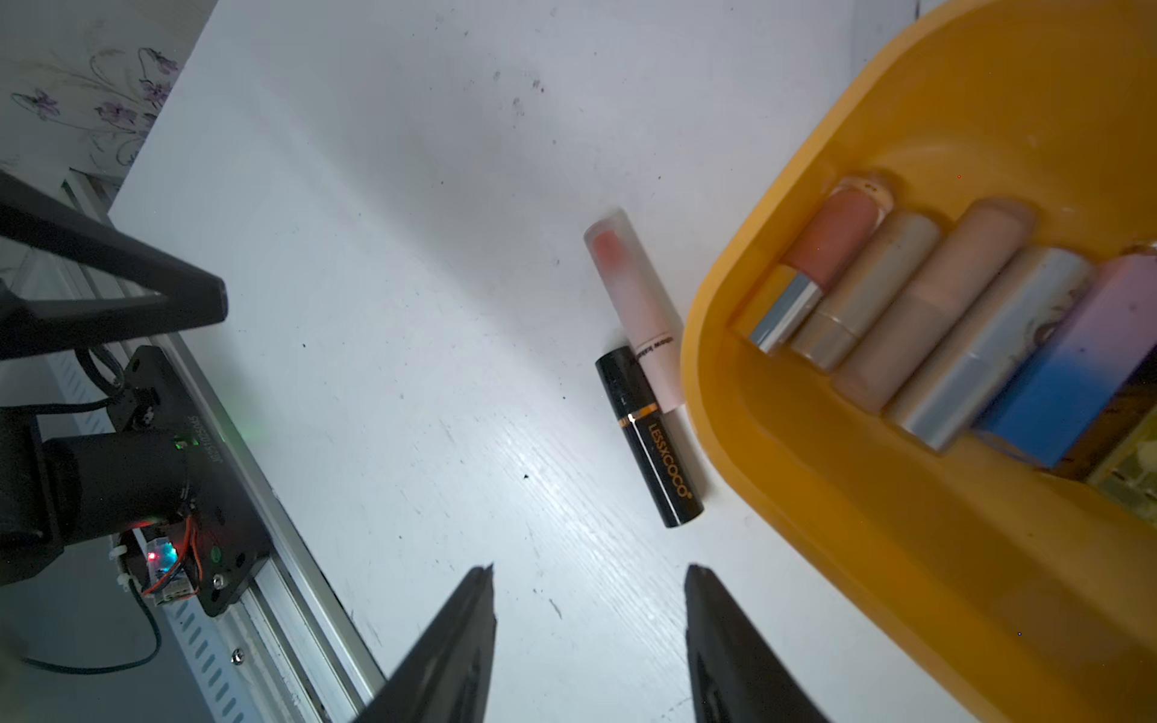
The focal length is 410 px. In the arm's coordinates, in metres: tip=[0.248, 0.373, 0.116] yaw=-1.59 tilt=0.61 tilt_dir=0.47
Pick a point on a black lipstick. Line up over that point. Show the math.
Black lipstick: at (647, 434)
Where the gripper would land: (649, 494)
Gap right in the picture: about 0.000 m
Gap up in the picture: about 0.025 m
Picture right, in the arm's axes = (cos(yaw), sin(yaw)) = (cos(-1.59), sin(-1.59)) = (-0.019, -1.000)
Picture up, in the arm's axes = (-sin(yaw), cos(yaw)) = (1.000, -0.019)
Move = gap right * picture right + gap up * picture up = 0.000 * (-0.019, -1.000) + 0.025 * (1.000, -0.019) = (0.025, 0.000) m
Target = tip + move = (0.248, 0.373) + (0.025, 0.000) = (0.273, 0.373) m
Length of the move = sqrt(0.025^2 + 0.000^2) = 0.025 m
Lined up before moving (within 0.02 m)? 0.025 >= 0.02, so no
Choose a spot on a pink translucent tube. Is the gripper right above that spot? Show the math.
Pink translucent tube: at (636, 307)
Where the gripper would land: (649, 494)
Gap right in the picture: about -0.006 m
Gap up in the picture: about 0.080 m
Picture right, in the arm's axes = (cos(yaw), sin(yaw)) = (cos(-1.59), sin(-1.59)) = (-0.019, -1.000)
Picture up, in the arm's axes = (-sin(yaw), cos(yaw)) = (1.000, -0.019)
Move = gap right * picture right + gap up * picture up = -0.006 * (-0.019, -1.000) + 0.080 * (1.000, -0.019) = (0.080, 0.004) m
Target = tip + move = (0.248, 0.373) + (0.080, 0.004) = (0.328, 0.377) m
Length of the move = sqrt(0.080^2 + 0.004^2) = 0.080 m
Lined up (within 0.02 m)? 0.080 >= 0.02, so no
